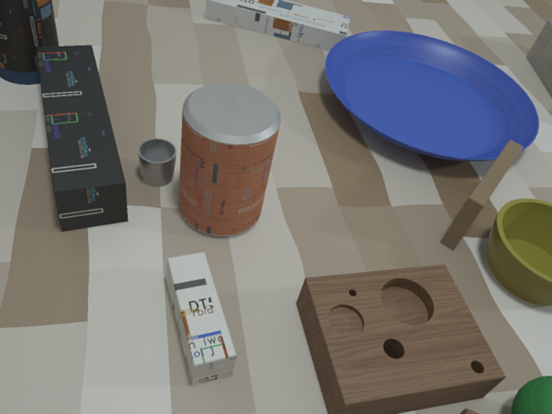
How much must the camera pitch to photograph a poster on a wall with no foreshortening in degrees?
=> 46
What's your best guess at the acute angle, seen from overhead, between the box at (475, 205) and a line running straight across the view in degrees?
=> 53
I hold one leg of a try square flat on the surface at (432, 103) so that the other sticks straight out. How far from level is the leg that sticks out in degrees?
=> 90
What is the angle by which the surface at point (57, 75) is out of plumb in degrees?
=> 90
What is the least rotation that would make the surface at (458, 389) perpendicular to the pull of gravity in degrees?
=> 90
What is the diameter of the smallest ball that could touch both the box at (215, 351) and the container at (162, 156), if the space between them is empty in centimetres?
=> 10.0
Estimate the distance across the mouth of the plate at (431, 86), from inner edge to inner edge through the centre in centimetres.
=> 25.5
